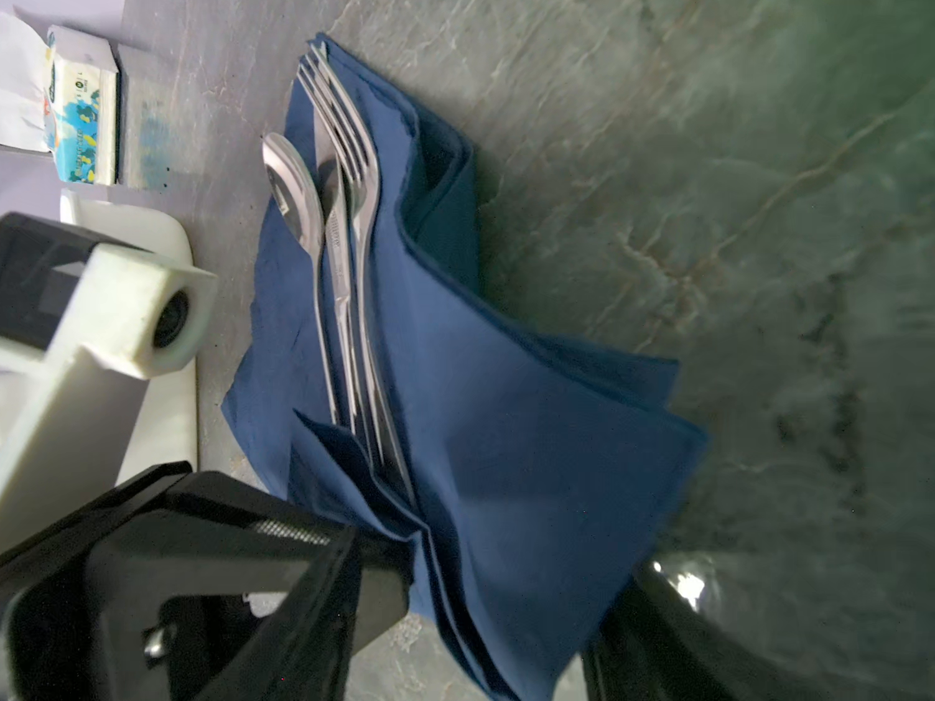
Which of the gripper's sides, right or left, faces away from the spoon located at x=294, y=191 from the wrist camera's view? right
If this photo were mirrored left to right, would the spoon located at x=294, y=191 end up on the left half? no
